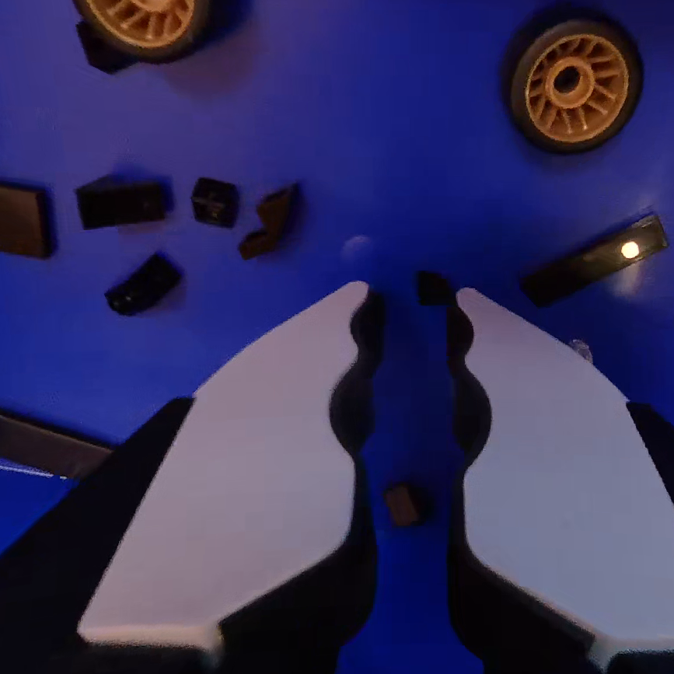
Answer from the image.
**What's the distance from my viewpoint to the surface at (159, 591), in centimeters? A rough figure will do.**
I'd estimate 7 cm.

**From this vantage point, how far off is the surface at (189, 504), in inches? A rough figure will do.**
Roughly 3 in from the viewpoint.

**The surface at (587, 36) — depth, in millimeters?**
About 99 mm from the camera.

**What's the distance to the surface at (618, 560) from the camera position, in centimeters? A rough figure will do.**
Roughly 7 cm.

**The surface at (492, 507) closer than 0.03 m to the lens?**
Nope.

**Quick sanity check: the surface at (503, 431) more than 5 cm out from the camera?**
Yep.

